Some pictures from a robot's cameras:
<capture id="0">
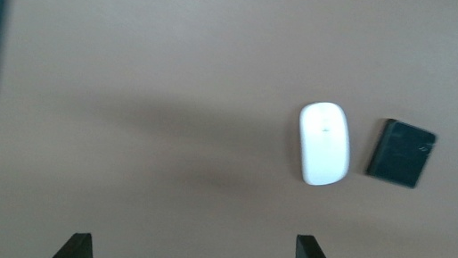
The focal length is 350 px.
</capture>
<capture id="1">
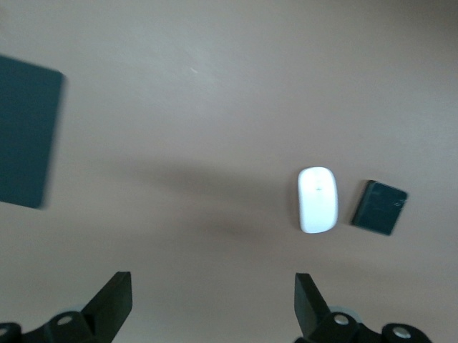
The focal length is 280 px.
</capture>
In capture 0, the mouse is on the right.
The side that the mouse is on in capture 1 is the right.
